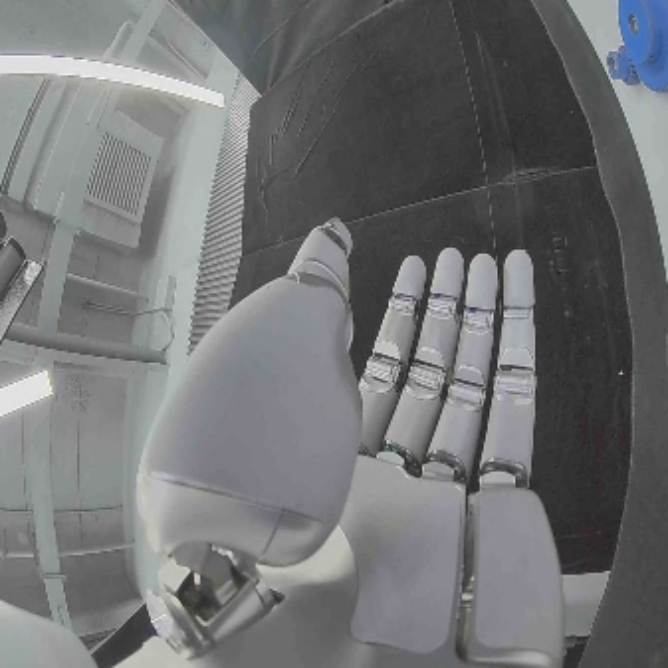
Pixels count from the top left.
[INFO] d(the surface at column 375, row 157, the surface at column 496, row 70): 0.435 m.
[INFO] camera range to the surface at column 121, row 44: 1.271 m.
[INFO] the surface at column 496, row 70 range from camera: 0.540 m.
[INFO] the surface at column 359, row 46 depth (from camera): 0.804 m.
